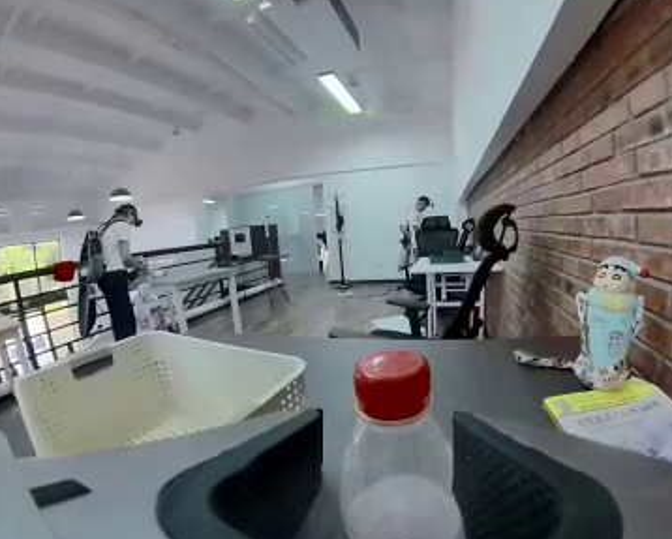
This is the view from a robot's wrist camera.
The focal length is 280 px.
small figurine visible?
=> yes
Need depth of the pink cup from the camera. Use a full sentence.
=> This image doesn't seem to have a pink cup in it.
